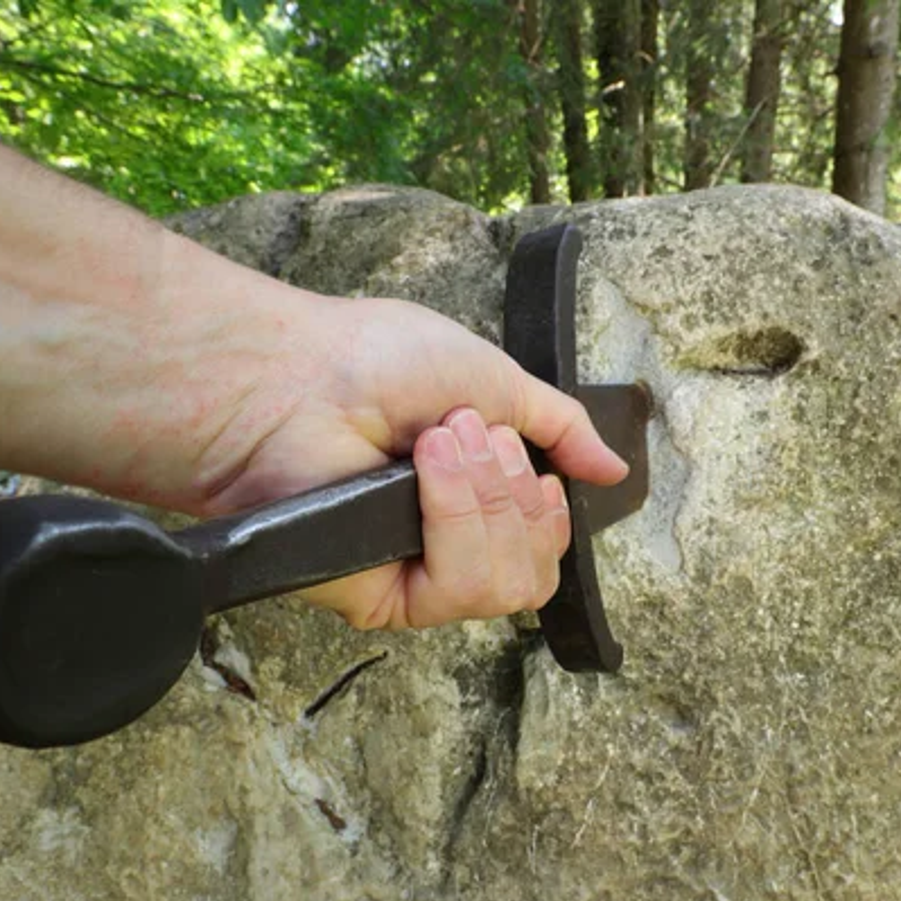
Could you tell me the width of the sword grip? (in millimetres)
Around 36 millimetres
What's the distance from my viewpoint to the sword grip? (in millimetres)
Around 573 millimetres
